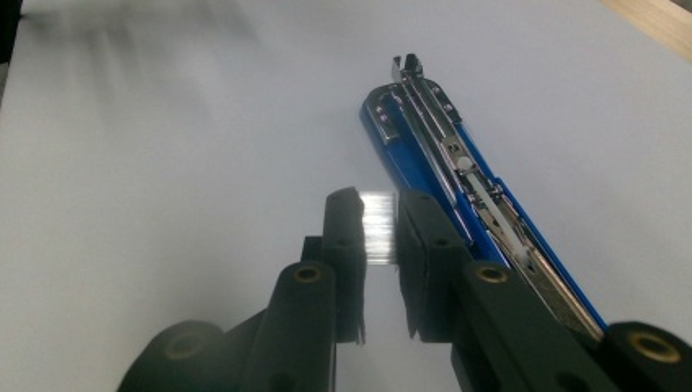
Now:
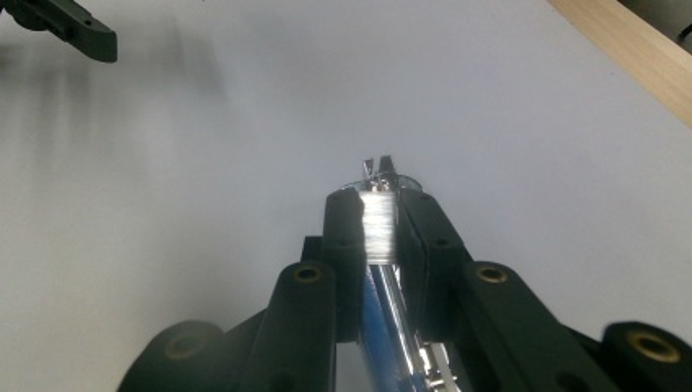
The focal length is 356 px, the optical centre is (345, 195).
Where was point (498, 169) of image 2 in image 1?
[498, 74]
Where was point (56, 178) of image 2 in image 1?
[118, 112]
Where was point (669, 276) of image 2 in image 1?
[641, 136]
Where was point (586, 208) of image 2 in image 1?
[572, 96]
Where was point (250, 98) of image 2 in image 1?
[277, 39]
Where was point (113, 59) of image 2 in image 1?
moved
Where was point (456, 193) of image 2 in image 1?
[466, 94]
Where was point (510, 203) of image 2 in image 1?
[511, 97]
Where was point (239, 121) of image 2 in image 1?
[271, 57]
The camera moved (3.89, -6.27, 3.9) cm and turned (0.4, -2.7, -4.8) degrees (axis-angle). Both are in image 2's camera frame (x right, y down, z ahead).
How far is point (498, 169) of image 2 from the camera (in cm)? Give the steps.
Same point in image 1: (498, 74)
Lens distortion: small
Without the rotation = (498, 74) rotated by (-0.4, 2.7, 4.8) degrees = (528, 88)
Parallax in y = 88 - 169 = -81 px
Pixels from centre = 88 - 195 = -107 px
Depth = (focal length * move down - pixels from centre * move ahead) / parallax = (356 * (-6.27) - (-107) * 3.9) / (-81) = (-2232.12 - (-417.3)) / (-81) = -1814.82 / (-81) = 22.4 cm
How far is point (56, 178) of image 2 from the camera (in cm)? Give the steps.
Same point in image 1: (118, 112)
Lens distortion: small
Without the rotation = (118, 112) rotated by (-0.4, 2.7, 4.8) degrees = (149, 99)
Parallax in x = 149 - 56 = 93 px
Pixels from centre = 149 - 345 = -196 px
Depth = (focal length * move right - pixels from centre * move ahead) / parallax = (356 * 3.89 - (-196) * 3.9) / 93 = (1384.84 - (-764.4)) / 93 = 2149.24 / 93 = 23.1 cm
